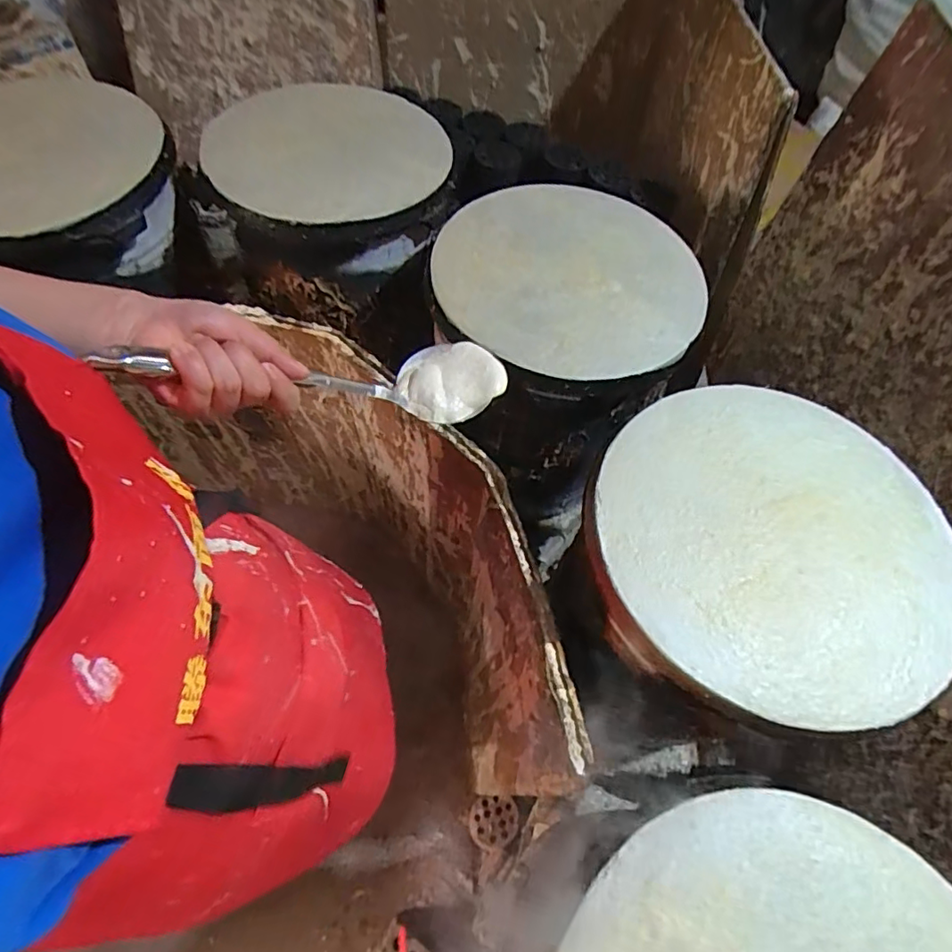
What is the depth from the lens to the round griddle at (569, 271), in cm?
78.9
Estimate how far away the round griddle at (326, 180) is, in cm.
91.8
